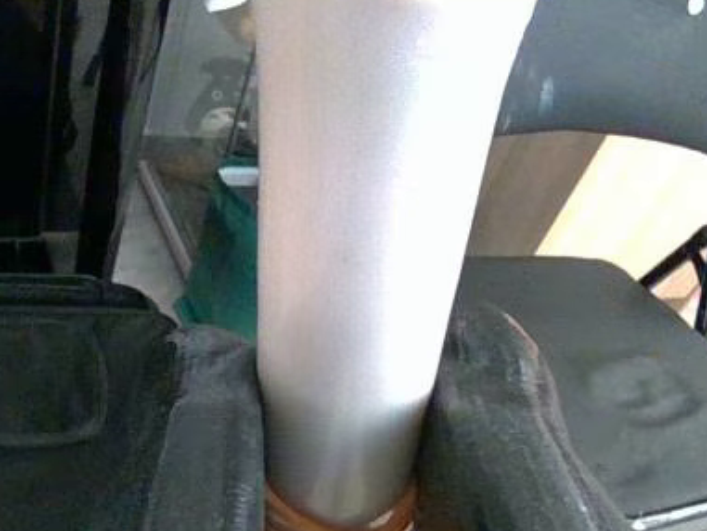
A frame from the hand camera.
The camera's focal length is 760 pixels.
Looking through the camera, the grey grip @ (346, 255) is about 7.1 cm away.
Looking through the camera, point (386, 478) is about 8.7 cm away.
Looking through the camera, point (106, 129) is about 84.9 cm away.
